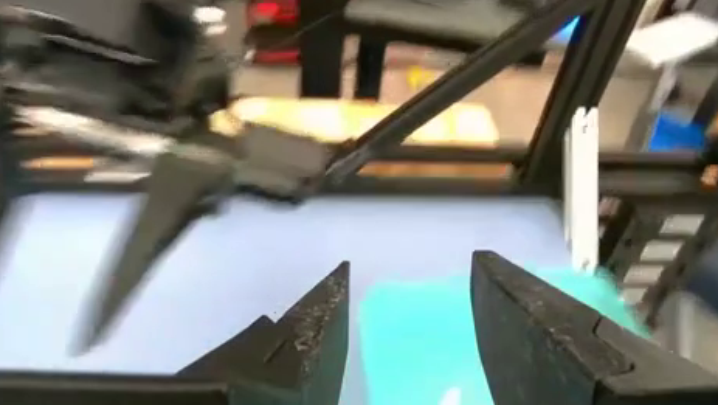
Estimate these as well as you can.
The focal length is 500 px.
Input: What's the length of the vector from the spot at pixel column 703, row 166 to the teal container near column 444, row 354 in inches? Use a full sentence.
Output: A straight line from the spot at pixel column 703, row 166 to the teal container near column 444, row 354 would be 16.8 inches long.
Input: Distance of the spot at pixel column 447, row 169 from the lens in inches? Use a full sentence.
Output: In camera coordinates, the spot at pixel column 447, row 169 has a depth of 21.0 inches.
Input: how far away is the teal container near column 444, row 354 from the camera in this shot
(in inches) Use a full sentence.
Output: From the lens, the teal container near column 444, row 354 is about 13.5 inches away.
